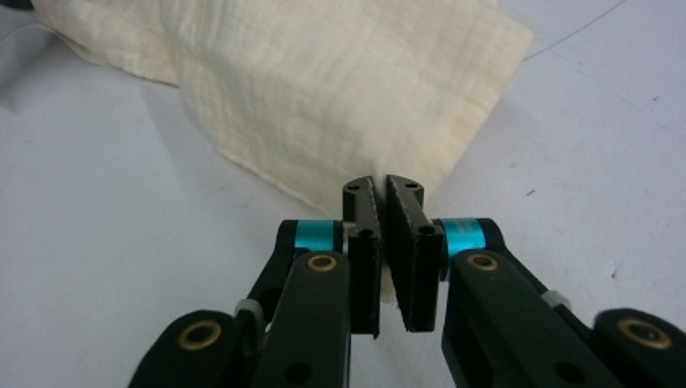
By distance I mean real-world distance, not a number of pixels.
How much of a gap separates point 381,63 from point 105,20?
0.512 ft

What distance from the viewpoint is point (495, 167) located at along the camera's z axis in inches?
6.15

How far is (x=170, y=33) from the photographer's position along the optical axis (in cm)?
17.7

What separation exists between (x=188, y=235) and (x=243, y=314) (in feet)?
0.324

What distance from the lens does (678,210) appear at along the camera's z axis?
14.2 cm

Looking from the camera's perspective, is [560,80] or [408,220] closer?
[408,220]

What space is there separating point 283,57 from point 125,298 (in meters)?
0.118

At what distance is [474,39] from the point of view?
0.148 metres

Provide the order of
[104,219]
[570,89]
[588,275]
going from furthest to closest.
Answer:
[570,89] → [104,219] → [588,275]

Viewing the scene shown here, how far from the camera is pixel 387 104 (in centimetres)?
13.7

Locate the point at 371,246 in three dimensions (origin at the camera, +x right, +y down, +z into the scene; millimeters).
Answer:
(6, 12, 77)

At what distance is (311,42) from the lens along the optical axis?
0.157 metres

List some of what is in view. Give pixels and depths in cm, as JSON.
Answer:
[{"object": "cloth", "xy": [324, 89], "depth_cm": 14.0}]

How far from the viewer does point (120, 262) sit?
14.5 centimetres

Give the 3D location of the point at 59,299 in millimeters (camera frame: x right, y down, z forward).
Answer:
(-113, 42, 139)

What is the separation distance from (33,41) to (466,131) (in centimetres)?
26.6

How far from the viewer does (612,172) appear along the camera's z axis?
0.152m

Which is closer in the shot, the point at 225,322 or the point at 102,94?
the point at 225,322
